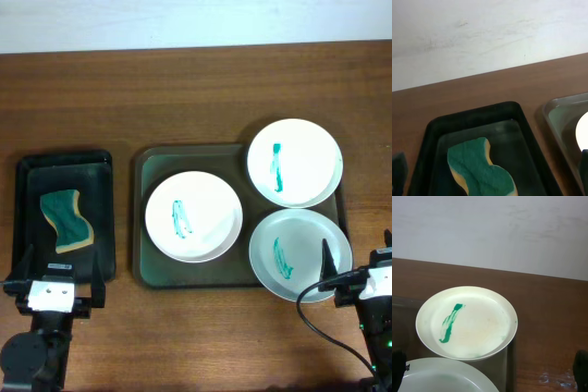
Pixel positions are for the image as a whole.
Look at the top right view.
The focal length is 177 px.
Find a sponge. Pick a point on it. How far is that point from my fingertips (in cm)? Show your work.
Where the fingertips would meet: pixel (492, 160), depth ≈ 9.5 cm
Sponge: pixel (480, 169), depth ≈ 24.8 cm
Ahead = object depth - fingertip depth = 24.8 - 9.5 = 15.3 cm
Right of the fingertips ≈ -1.9 cm
Down from the fingertips ≈ 6.6 cm
Distance = √(ahead² + right² + down²) = √(15.3² + (-1.9)² + 6.6²) = 16.8 cm
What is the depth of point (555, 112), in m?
0.36
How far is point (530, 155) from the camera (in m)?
0.28
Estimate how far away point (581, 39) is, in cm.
59.6
